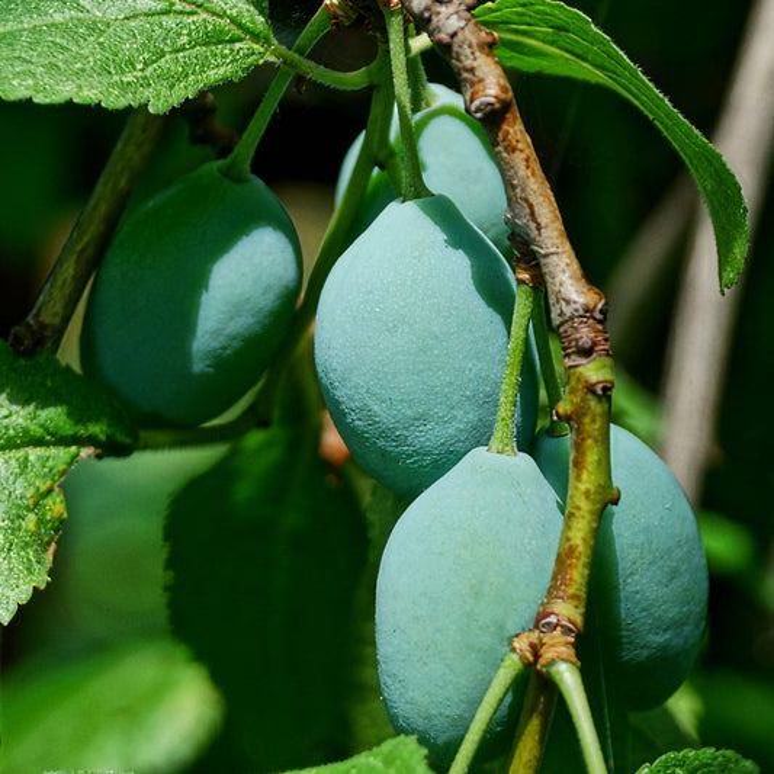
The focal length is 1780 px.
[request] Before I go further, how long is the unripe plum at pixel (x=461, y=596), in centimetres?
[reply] Looks like 4.0 cm.
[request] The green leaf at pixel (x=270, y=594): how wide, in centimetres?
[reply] Just about 3.5 cm.
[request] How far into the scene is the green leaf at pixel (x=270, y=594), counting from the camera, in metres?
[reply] It's roughly 0.330 m from the lens.
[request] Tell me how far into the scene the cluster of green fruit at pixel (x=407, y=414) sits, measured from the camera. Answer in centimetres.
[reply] Looks like 25.3 cm.
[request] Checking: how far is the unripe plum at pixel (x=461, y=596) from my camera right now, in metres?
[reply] Around 0.238 m.
